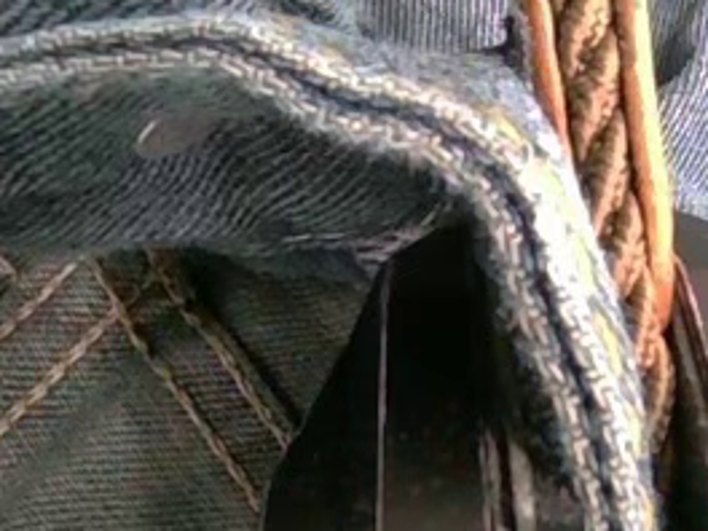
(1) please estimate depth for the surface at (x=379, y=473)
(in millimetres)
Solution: 62 mm
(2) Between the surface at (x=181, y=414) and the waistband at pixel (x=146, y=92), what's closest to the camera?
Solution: the waistband at pixel (x=146, y=92)
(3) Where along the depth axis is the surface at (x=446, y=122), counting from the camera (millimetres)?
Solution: 65 mm
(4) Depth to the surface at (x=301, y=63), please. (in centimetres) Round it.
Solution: 7 cm
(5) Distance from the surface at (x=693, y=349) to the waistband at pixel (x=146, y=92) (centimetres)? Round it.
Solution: 4 cm
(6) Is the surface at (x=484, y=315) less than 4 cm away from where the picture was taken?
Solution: no
